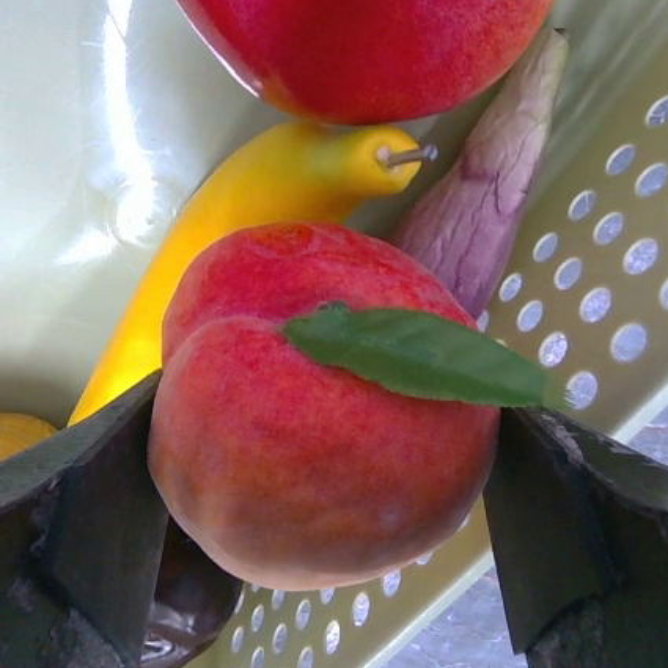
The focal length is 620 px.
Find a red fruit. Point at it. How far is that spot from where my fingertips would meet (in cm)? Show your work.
Where the fingertips would meet: at (326, 378), depth ≈ 14.9 cm
Red fruit: at (352, 24), depth ≈ 9.7 cm
Ahead = object depth - fingertip depth = 9.7 - 14.9 = -5.2 cm
Right of the fingertips ≈ 0.5 cm
Down from the fingertips ≈ -6.3 cm
Distance = √(ahead² + right² + down²) = √((-5.2)² + 0.5² + (-6.3)²) = 8.2 cm
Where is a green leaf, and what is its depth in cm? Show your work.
Position in the image: (415, 354)
Edges: (288, 321), (547, 386)
Size in the image = √((547 - 288)² + (386 - 321)²) = 267 px
Physical size ≈ 4.1 cm
Depth = focal length × physical size / size in the image = 620 × 4.1 / 267 = 9.5 cm
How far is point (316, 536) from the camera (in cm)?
9.3
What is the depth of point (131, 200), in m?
0.180
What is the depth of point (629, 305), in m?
0.136
